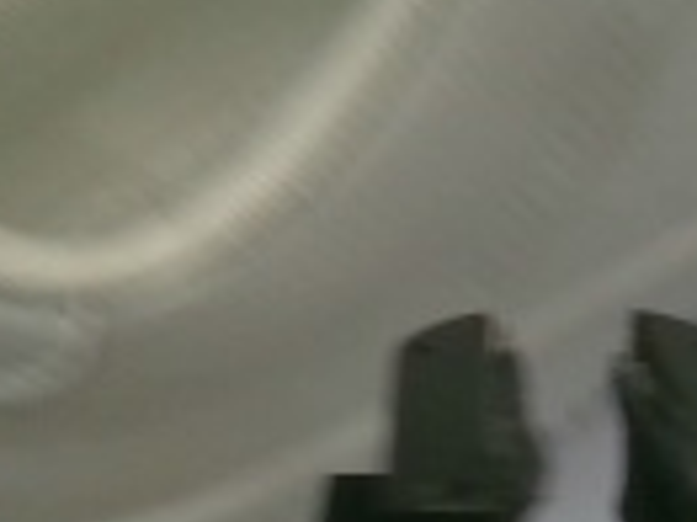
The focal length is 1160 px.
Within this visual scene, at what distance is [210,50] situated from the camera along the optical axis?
6.63 inches

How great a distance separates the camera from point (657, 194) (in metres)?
0.149

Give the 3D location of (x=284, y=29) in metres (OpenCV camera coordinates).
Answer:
(-0.009, -0.033, 0.170)

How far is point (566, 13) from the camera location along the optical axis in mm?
126

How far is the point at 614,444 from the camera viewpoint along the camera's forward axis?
174 millimetres

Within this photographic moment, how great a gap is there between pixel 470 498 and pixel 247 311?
0.058 meters

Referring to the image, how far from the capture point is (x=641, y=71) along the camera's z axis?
0.135 m

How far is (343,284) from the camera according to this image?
13.3 cm

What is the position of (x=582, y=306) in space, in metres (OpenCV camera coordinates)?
(0.032, 0.006, 0.157)

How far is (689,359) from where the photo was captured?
95mm

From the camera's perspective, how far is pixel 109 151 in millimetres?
167

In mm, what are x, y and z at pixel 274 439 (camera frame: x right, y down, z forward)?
(-9, 22, 145)

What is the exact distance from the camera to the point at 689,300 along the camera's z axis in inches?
6.56
